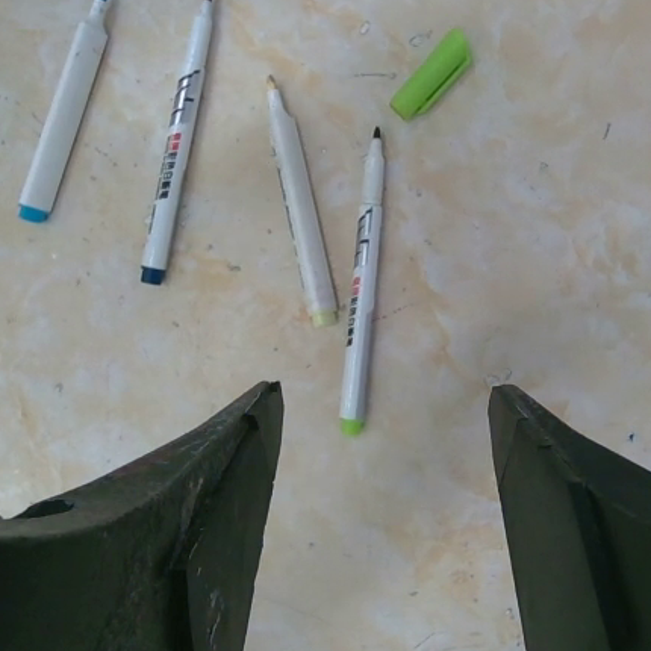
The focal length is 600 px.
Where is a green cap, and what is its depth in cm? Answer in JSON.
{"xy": [451, 58], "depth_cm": 25.1}
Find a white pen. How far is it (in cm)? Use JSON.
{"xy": [193, 80], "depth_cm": 26.2}
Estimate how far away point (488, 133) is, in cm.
25.9
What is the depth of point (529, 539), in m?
0.110
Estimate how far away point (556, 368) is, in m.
0.258
